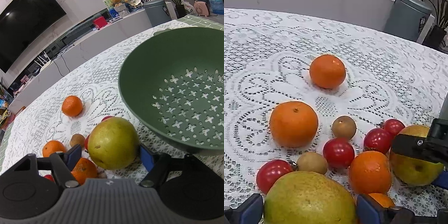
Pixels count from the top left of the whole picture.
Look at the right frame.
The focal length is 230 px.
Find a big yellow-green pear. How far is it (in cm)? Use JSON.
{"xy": [309, 215], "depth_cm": 12.5}
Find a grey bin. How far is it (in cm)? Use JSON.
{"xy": [411, 16], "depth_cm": 121.1}
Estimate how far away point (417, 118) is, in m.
0.313
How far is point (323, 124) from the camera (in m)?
0.260
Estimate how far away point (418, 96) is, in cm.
35.3
